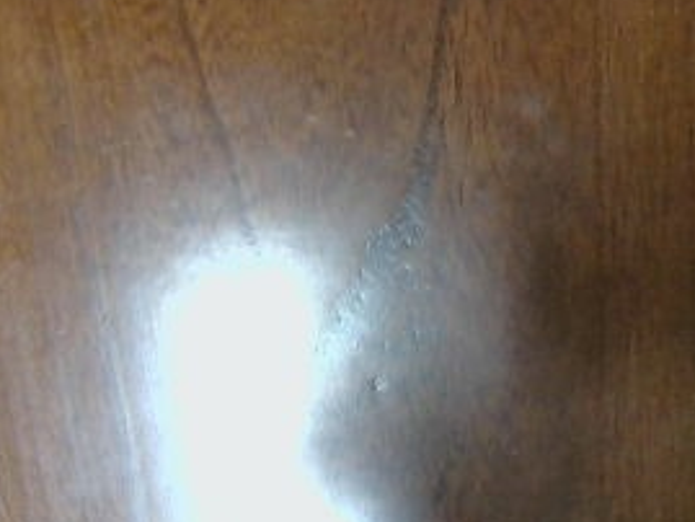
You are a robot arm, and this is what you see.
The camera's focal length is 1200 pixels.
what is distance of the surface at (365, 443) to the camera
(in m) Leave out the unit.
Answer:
0.287
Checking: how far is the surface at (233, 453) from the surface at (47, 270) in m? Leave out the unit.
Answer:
0.061
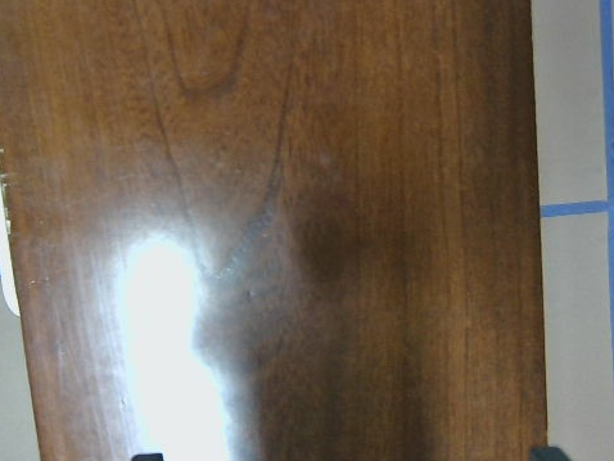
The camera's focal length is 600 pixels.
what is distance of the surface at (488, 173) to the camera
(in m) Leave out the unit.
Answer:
0.286
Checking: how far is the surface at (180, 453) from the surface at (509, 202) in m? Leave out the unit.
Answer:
0.205
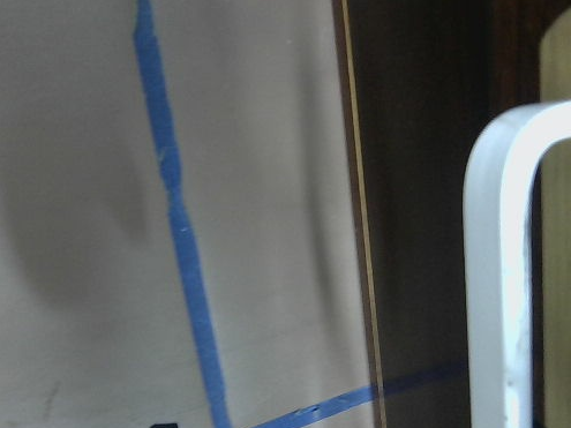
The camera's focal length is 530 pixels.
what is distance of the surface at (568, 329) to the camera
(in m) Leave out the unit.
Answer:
0.151
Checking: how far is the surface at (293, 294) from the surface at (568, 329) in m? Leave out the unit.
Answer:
0.140
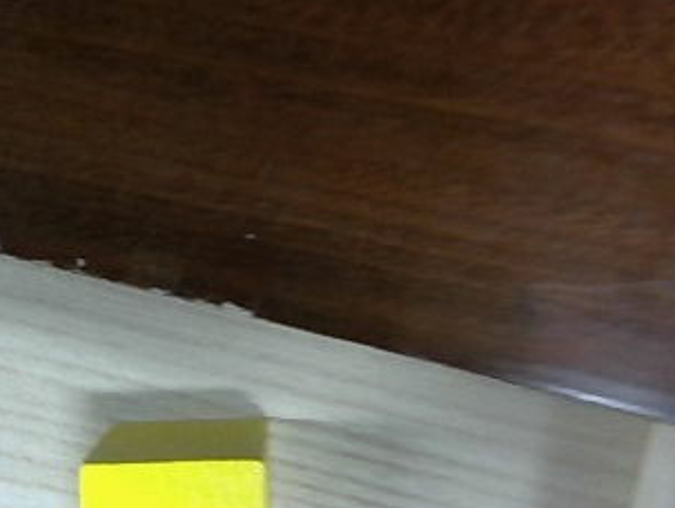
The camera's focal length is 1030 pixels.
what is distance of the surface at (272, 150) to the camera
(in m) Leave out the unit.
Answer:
0.229
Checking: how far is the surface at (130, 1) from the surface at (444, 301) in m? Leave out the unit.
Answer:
0.096
